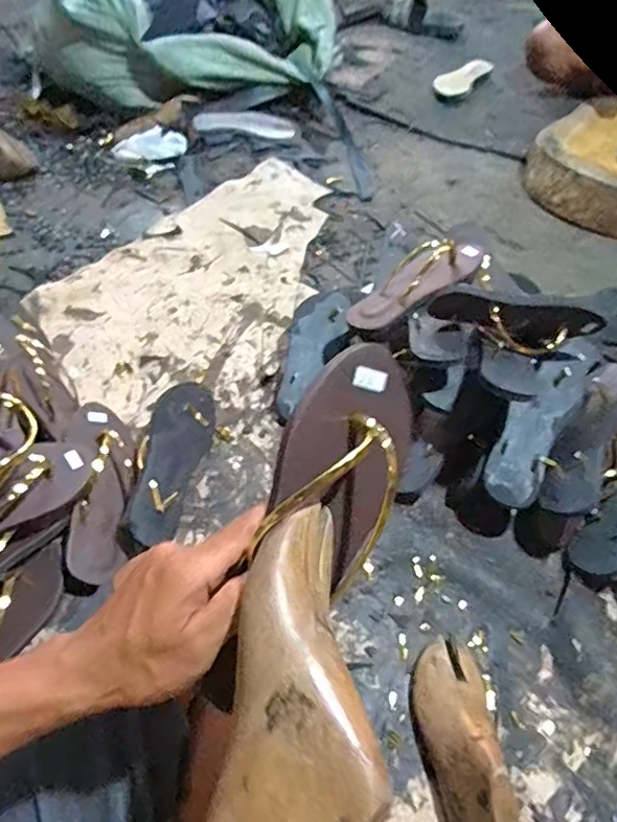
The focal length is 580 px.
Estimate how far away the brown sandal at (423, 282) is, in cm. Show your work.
Opposite edges: (347, 324), (477, 246)
Real size ≈ 21.3 cm
Size in the image = √((477 - 347)² + (324 - 246)²) = 152 px
Depth = focal length × real size / size in the image = 580 × 21.3 / 152 = 81.3 cm
